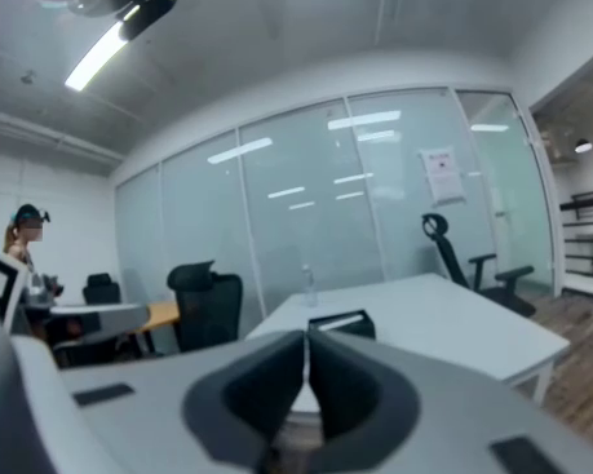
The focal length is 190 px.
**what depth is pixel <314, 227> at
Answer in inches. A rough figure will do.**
63 in

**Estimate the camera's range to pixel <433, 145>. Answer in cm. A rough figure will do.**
138 cm

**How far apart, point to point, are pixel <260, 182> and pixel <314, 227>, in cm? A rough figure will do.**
65 cm

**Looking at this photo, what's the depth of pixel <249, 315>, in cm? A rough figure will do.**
174 cm

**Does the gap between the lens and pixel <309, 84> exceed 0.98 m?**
yes

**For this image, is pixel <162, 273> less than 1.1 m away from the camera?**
no

